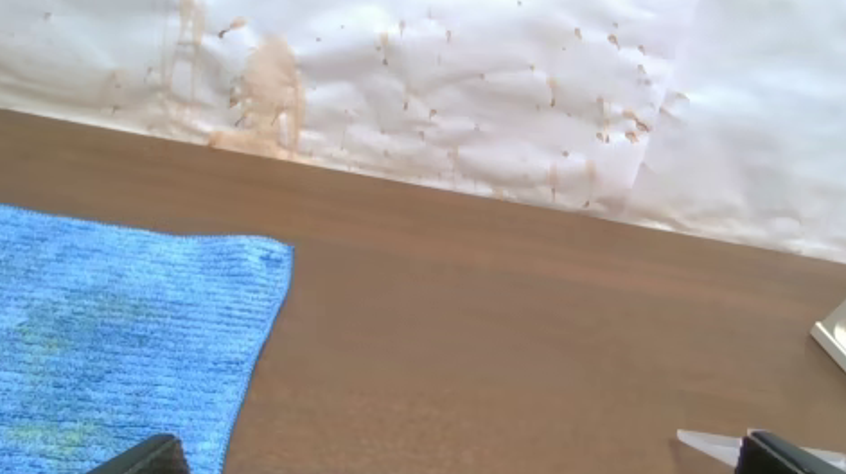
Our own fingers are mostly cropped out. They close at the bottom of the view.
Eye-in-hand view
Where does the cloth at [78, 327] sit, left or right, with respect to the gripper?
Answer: left
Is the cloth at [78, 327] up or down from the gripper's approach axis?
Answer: down
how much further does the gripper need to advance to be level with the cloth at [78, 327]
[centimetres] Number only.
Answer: 19.3
